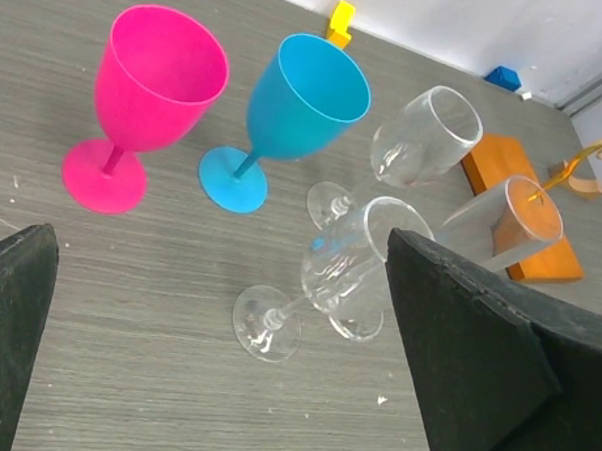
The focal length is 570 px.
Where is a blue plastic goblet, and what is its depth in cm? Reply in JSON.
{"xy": [293, 131], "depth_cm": 43.5}
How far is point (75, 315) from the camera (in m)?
0.423
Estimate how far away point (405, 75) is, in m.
0.807
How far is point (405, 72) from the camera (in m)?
0.810
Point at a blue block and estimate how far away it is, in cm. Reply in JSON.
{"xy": [505, 79], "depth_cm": 91.3}
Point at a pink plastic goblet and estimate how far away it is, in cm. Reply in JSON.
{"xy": [162, 76], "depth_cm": 43.6}
